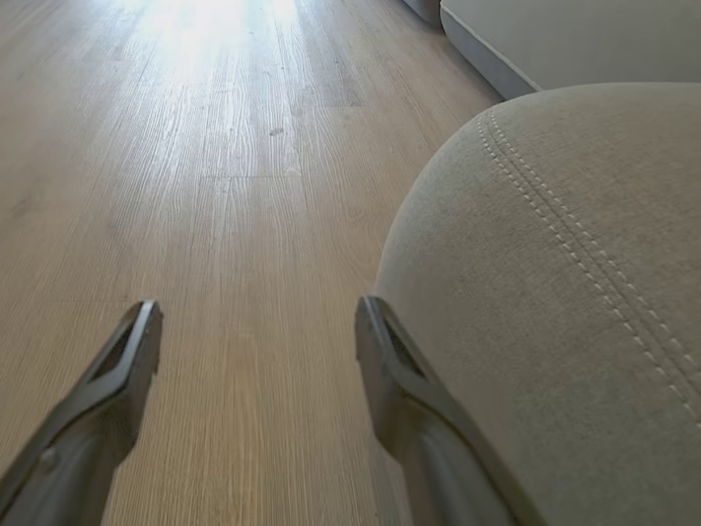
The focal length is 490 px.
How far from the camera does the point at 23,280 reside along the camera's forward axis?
0.596 metres

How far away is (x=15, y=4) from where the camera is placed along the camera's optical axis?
60.56 inches

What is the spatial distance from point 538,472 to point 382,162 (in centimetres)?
77.0

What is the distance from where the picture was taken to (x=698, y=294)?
0.189 meters

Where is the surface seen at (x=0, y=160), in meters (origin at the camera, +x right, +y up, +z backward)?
(-0.656, 0.192, -0.803)

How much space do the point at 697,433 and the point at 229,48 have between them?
1.395 m

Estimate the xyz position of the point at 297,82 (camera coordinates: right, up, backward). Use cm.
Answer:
(-12.8, 44.3, -117.0)

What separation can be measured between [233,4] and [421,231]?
1683 millimetres

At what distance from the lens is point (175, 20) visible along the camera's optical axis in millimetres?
1484

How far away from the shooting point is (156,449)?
1.529ft

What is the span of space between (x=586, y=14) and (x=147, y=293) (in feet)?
2.640

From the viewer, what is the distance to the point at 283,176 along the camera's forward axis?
85.7cm

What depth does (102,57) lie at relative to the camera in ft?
3.953

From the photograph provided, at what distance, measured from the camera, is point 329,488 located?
1.544 feet

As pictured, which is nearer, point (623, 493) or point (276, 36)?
point (623, 493)

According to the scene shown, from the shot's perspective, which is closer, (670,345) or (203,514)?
(670,345)

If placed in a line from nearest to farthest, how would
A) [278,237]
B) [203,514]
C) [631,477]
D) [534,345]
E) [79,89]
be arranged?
[631,477]
[534,345]
[203,514]
[278,237]
[79,89]

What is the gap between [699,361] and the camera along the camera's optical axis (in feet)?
0.569

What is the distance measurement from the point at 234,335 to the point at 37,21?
59.07 inches

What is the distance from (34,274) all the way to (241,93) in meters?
0.674

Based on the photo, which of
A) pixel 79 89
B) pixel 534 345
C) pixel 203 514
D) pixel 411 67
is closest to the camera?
pixel 534 345

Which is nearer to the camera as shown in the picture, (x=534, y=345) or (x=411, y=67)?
(x=534, y=345)

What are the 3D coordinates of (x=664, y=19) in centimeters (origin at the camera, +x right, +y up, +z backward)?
(40.5, 31.9, -69.4)
